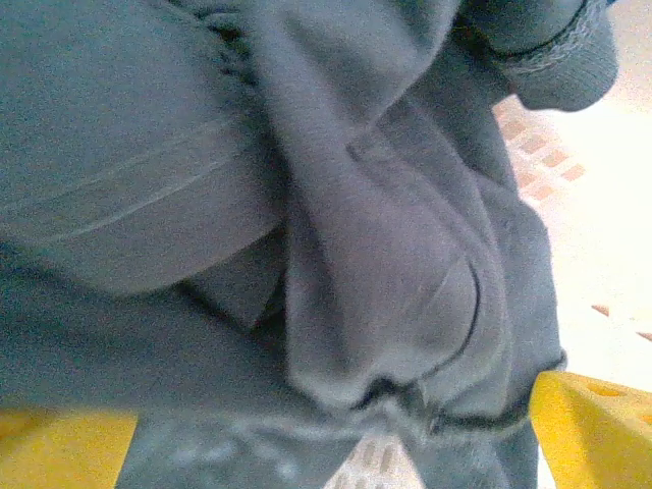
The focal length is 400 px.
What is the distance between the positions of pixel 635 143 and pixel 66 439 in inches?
7.25

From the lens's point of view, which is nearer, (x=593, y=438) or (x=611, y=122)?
(x=593, y=438)

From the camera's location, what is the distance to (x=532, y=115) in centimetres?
13.3

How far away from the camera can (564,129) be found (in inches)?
5.19

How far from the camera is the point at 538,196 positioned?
156mm

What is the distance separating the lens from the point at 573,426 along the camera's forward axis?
3.15 inches

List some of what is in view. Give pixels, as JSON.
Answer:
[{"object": "bunched shirt", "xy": [336, 204]}]

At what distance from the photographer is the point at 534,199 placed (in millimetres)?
157

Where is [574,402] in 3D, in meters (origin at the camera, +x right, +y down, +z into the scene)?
(0.050, 0.032, 0.079)

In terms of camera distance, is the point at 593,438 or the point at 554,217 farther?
the point at 554,217

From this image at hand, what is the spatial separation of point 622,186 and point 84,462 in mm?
177

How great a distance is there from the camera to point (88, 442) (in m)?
0.079

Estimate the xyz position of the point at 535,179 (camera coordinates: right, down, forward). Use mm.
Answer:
(79, -24, 150)

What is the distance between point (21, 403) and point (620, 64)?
0.172 metres

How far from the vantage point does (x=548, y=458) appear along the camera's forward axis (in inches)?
3.51

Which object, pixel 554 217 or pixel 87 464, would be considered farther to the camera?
pixel 554 217

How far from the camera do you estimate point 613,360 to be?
257 mm
